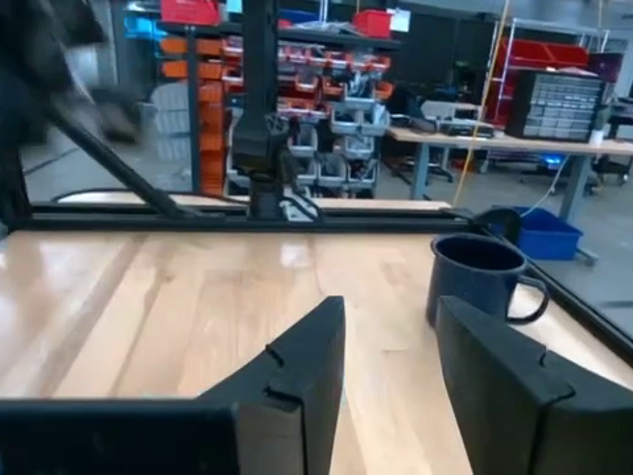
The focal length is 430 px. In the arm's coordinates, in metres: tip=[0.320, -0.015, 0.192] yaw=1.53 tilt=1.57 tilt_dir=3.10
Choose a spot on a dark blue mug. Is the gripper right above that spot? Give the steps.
Dark blue mug: pixel (478, 280)
Where the gripper would land: below the image
Offset right in the image ≈ 0.128 m
Offset up in the image ≈ 0.284 m
Image right, in the arm's axes = (cos(yaw), sin(yaw)) = (cos(1.53), sin(1.53)) = (0.041, 0.999)
Image up, in the arm's axes = (-sin(yaw), cos(yaw)) = (-0.999, 0.041)
Move = offset right · image right + offset up · image up = 0.128 · (0.041, 0.999) + 0.284 · (-0.999, 0.041) = (-0.278, 0.140) m
Target = tip + move = (0.320, -0.015) + (-0.278, 0.140) = (0.042, 0.125) m
Distance to move = √((-0.278)² + 0.140²) = 0.311 m
Lined up (within 0.02 m)? 0.311 ≥ 0.02, so no
